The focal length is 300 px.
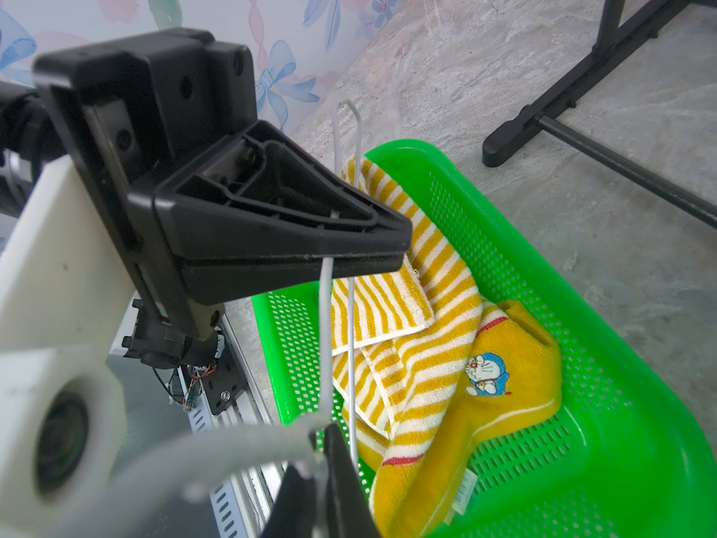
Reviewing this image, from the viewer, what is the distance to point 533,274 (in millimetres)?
252

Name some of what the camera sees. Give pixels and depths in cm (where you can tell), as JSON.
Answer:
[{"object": "basket", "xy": [612, 419], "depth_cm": 24.1}, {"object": "striped towel", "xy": [417, 372], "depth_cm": 26.4}, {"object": "hanger wire", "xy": [324, 326]}]

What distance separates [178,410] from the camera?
46.5 centimetres

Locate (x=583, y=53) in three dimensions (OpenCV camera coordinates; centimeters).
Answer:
(28.1, -25.4, 41.5)

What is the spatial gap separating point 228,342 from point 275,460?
439 mm

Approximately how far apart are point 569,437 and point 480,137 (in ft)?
1.107

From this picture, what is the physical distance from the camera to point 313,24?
593mm

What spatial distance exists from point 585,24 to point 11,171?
1.961ft

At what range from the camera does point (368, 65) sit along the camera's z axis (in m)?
0.592

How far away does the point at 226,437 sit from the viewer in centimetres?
5.9

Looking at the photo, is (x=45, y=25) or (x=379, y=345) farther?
(x=45, y=25)

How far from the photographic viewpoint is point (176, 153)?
9.3 cm

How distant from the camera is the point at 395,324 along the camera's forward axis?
299 millimetres

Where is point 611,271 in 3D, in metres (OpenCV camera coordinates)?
(0.241, 0.002, 0.319)

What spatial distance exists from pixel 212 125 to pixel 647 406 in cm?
28.2

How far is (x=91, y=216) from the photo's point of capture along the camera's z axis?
8.5cm

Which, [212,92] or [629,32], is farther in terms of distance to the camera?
[629,32]

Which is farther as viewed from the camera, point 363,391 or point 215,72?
point 363,391
